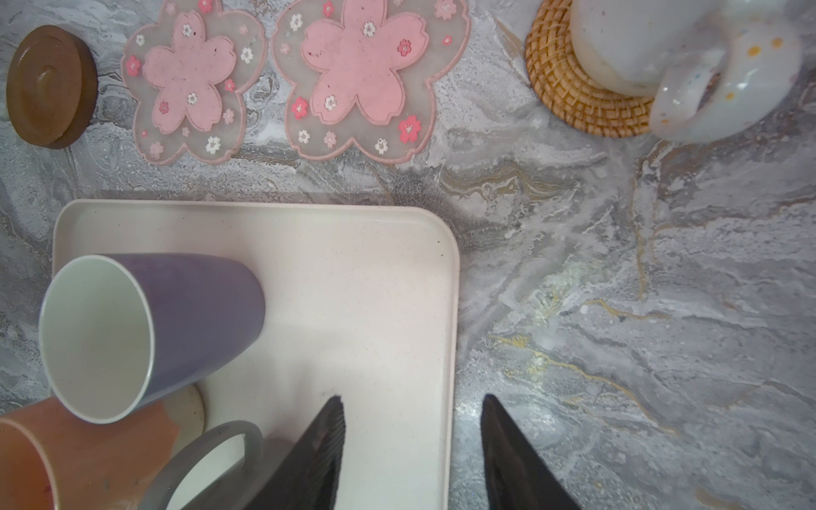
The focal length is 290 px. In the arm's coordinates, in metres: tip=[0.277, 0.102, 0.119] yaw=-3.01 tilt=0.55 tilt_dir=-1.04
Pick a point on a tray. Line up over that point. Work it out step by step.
Tray: pixel (355, 271)
Where the gripper would land: (443, 333)
Gap right in the picture: about -0.065 m
Gap up in the picture: about 0.040 m
Picture right, in the arm's axes = (cos(yaw), sin(yaw)) = (cos(-3.01), sin(-3.01)) = (-0.991, -0.131)
Picture up, in the arm's axes = (-sin(yaw), cos(yaw)) = (0.131, -0.991)
Move = gap right * picture right + gap up * picture up = -0.065 * (-0.991, -0.131) + 0.040 * (0.131, -0.991) = (0.070, -0.031) m
New position = tip + move = (0.277, 0.102) + (0.070, -0.031) = (0.347, 0.071) m
Distance to move = sqrt(0.070^2 + (-0.031)^2) = 0.077 m
Lined up before the move (within 0.02 m)? 0.077 >= 0.02, so no
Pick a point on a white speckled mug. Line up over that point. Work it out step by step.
White speckled mug: pixel (655, 48)
Where the gripper would land: (443, 333)
Gap right in the picture: about 0.097 m
Gap up in the picture: about 0.128 m
Picture right, in the arm's axes = (cos(yaw), sin(yaw)) = (cos(-3.01), sin(-3.01)) = (-0.991, -0.131)
Picture up, in the arm's axes = (-sin(yaw), cos(yaw)) = (0.131, -0.991)
Move = gap right * picture right + gap up * picture up = 0.097 * (-0.991, -0.131) + 0.128 * (0.131, -0.991) = (-0.079, -0.140) m
New position = tip + move = (0.277, 0.102) + (-0.079, -0.140) = (0.198, -0.038) m
Distance to move = sqrt((-0.079)^2 + (-0.140)^2) = 0.161 m
Lined up before the move (within 0.02 m)? 0.161 >= 0.02, so no
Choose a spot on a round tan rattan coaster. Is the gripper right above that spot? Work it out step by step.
Round tan rattan coaster: pixel (607, 114)
Where the gripper would land: (443, 333)
Gap right in the picture: about 0.101 m
Gap up in the picture: about 0.128 m
Picture right, in the arm's axes = (cos(yaw), sin(yaw)) = (cos(-3.01), sin(-3.01)) = (-0.991, -0.131)
Picture up, in the arm's axes = (-sin(yaw), cos(yaw)) = (0.131, -0.991)
Move = gap right * picture right + gap up * picture up = 0.101 * (-0.991, -0.131) + 0.128 * (0.131, -0.991) = (-0.083, -0.140) m
New position = tip + move = (0.277, 0.102) + (-0.083, -0.140) = (0.194, -0.038) m
Distance to move = sqrt((-0.083)^2 + (-0.140)^2) = 0.163 m
Lined up (within 0.02 m)? 0.163 >= 0.02, so no
